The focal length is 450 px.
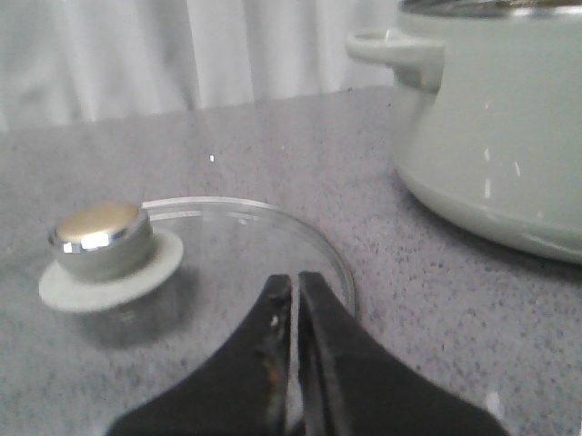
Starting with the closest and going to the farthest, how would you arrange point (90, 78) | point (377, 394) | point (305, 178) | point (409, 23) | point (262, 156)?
1. point (377, 394)
2. point (409, 23)
3. point (305, 178)
4. point (262, 156)
5. point (90, 78)

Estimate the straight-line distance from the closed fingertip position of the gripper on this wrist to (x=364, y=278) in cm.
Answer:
15.6

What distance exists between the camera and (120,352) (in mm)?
231

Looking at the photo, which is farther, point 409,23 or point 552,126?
point 409,23

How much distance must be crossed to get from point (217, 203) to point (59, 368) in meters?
0.177

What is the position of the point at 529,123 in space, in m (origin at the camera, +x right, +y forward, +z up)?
(0.112, 0.212, 0.036)

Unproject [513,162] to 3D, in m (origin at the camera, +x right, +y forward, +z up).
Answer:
(0.110, 0.225, 0.019)

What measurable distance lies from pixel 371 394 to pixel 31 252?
0.333 m

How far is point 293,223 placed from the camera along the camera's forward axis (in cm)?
33.0

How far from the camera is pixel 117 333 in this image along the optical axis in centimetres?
24.4

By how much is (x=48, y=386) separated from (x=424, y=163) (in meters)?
0.234

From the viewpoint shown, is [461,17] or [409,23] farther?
[409,23]

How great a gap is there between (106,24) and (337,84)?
12.84 inches

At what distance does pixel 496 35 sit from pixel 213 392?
0.208 meters

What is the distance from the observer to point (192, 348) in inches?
9.02

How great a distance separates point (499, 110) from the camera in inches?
8.67

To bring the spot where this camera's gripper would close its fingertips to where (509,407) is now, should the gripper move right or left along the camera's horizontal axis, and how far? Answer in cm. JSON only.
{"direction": "right", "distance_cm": 8.9}

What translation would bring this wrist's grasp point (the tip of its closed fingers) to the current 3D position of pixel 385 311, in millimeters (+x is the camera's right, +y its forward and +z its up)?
(50, 124, -26)

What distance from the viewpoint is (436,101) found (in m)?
0.251

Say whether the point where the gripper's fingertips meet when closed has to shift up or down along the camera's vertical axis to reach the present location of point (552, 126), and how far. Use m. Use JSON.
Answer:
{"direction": "up", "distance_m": 0.066}

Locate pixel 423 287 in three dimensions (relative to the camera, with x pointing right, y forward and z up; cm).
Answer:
(7.4, 25.4, -4.9)

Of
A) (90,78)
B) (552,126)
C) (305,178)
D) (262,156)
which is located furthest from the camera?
(90,78)

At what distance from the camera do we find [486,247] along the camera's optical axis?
283 mm

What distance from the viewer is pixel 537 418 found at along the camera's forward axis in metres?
0.178

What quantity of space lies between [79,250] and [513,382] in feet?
0.663

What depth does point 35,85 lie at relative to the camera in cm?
64.0

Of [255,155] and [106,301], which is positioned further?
[255,155]
